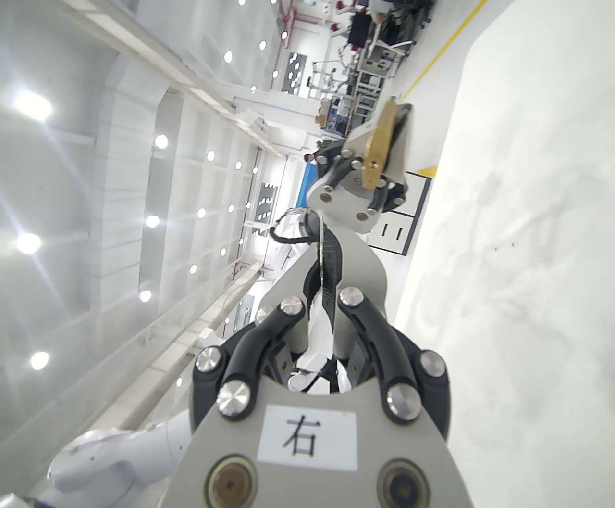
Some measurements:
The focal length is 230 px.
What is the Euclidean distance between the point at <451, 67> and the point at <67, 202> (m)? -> Best guess: 4.4 m.
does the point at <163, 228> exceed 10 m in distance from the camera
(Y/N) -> N.
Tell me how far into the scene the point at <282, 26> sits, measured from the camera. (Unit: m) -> Somewhere near 6.0 m.
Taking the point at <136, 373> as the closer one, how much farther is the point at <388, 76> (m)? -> It's 0.9 m deeper.
